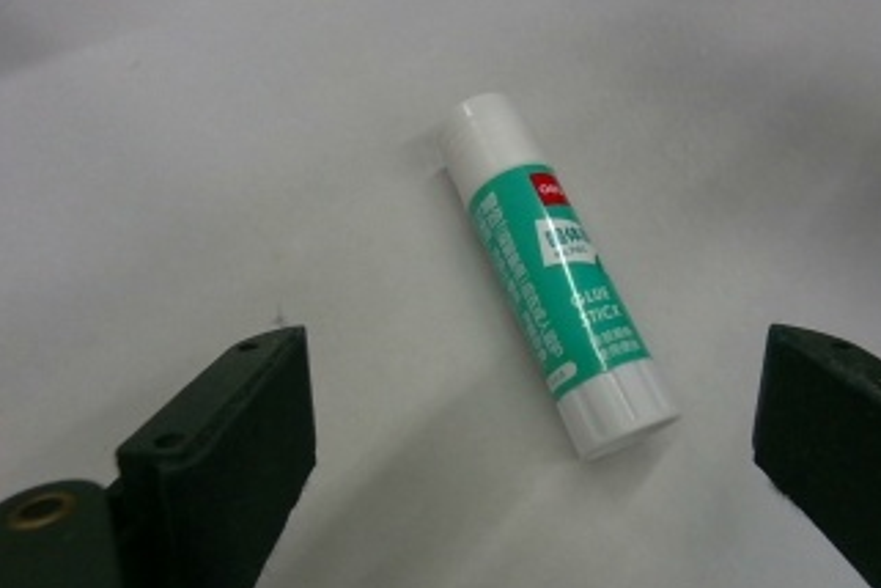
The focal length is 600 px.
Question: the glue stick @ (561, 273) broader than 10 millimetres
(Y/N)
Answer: Y.

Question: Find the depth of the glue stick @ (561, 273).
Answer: About 13.9 centimetres.

